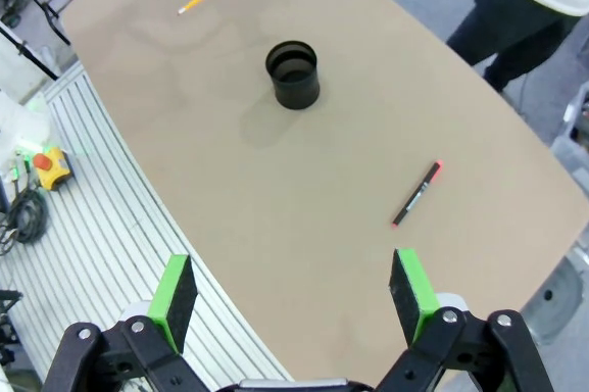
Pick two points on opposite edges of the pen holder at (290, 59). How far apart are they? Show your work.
Physical size ≈ 11.9 cm
Edges: (286, 42), (302, 108)
Size in pixels = √((302 − 286)² + (108 − 42)²) = 68 px
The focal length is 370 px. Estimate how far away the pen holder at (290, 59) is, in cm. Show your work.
Depth = focal length × physical size ÷ size in pixels = 370 × 11.9 ÷ 68 = 64.8 cm
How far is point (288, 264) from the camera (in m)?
0.576
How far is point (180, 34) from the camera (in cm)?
74.3
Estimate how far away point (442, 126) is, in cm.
61.3
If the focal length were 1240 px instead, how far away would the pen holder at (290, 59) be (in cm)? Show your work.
Depth = focal length × physical size ÷ size in pixels = 1240 × 11.9 ÷ 68 = 217.0 cm
